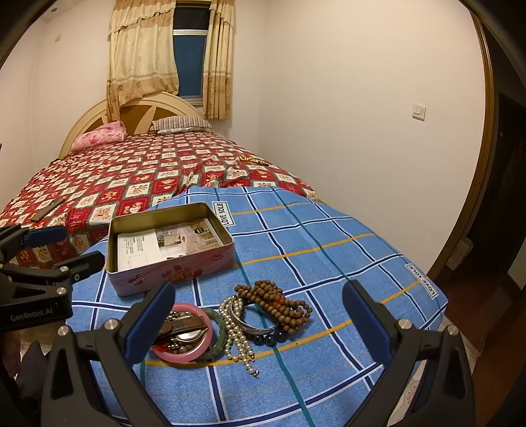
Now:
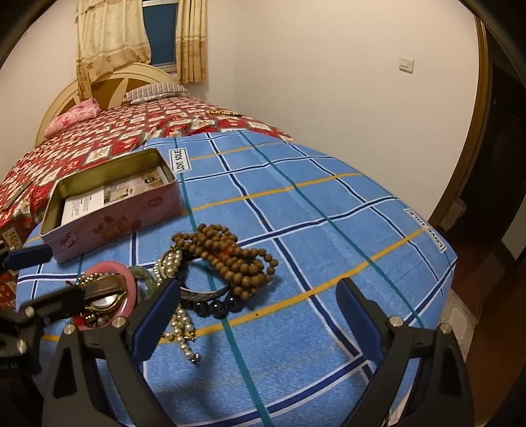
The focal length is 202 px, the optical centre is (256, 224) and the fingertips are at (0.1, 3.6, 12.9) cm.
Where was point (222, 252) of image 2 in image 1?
[275, 302]
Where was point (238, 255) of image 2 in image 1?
[287, 305]
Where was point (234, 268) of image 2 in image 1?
[285, 313]
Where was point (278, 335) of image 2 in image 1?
[310, 357]
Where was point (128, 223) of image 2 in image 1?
[192, 272]
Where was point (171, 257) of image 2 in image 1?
[237, 304]
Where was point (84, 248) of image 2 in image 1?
[149, 287]
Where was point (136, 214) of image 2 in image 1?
[199, 265]
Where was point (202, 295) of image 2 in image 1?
[261, 331]
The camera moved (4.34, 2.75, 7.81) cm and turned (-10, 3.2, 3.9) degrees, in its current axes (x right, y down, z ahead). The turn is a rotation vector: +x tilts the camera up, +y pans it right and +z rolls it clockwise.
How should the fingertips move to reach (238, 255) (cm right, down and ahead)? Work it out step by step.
Match in image 1: (287, 305)
Lens distortion: too large to triangulate
Depth by eye ≈ 16.3 cm
Right of the camera = (x - centre x) × depth / focal length = (238 - 256) × 16.3 / 202 = -1.5 cm
Down from the camera = (y - centre y) × depth / focal length = (255 - 224) × 16.3 / 202 = 2.5 cm
From the fingertips = (right, down, depth) - fingertips = (-1.5, 2.5, 16.3) - (0.1, 3.6, 12.9) = (-1.6, -1.1, 3.4) cm
If I closed now, would that point be between the fingertips? no
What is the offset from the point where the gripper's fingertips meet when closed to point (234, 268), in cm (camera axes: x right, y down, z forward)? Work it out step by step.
Match in image 1: (285, 313)
Lens distortion: too large to triangulate
Depth by eye ≈ 15.1 cm
Right of the camera = (x - centre x) × depth / focal length = (234 - 256) × 15.1 / 202 = -1.6 cm
Down from the camera = (y - centre y) × depth / focal length = (268 - 224) × 15.1 / 202 = 3.3 cm
From the fingertips = (right, down, depth) - fingertips = (-1.6, 3.3, 15.1) - (0.1, 3.6, 12.9) = (-1.7, -0.3, 2.2) cm
If I closed now, would that point be between the fingertips? no
